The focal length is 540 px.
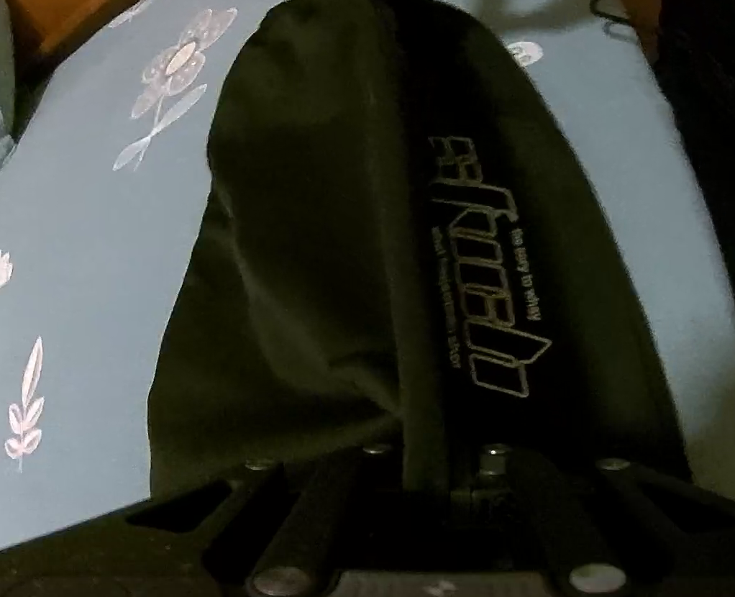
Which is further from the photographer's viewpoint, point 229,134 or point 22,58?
point 22,58

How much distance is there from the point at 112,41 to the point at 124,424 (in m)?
0.70

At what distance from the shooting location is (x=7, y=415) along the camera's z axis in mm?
437

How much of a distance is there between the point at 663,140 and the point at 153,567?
0.931ft

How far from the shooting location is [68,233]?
50.4 centimetres

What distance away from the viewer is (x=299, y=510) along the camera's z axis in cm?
8.0

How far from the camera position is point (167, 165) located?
451 millimetres

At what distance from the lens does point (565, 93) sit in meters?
0.28

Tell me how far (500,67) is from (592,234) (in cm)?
13.1

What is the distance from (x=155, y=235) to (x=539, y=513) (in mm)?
401

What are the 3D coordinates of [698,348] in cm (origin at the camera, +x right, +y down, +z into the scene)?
(14.0, 2.2, 19.5)

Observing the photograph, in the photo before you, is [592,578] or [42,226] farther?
[42,226]

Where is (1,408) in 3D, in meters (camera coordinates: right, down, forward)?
(-0.383, 0.111, 0.449)

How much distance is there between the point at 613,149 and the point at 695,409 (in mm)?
142

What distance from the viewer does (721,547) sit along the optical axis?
2.24 inches

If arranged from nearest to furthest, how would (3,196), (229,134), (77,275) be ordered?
(229,134)
(77,275)
(3,196)

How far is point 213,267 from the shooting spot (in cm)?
32.4

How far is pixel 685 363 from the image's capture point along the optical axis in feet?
0.64

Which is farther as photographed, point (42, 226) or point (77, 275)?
point (42, 226)

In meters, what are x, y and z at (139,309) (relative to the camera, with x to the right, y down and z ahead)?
(-0.174, 0.008, 0.380)

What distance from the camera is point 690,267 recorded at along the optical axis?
0.691ft

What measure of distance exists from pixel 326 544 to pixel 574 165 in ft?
0.79

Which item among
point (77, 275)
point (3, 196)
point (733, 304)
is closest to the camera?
point (733, 304)
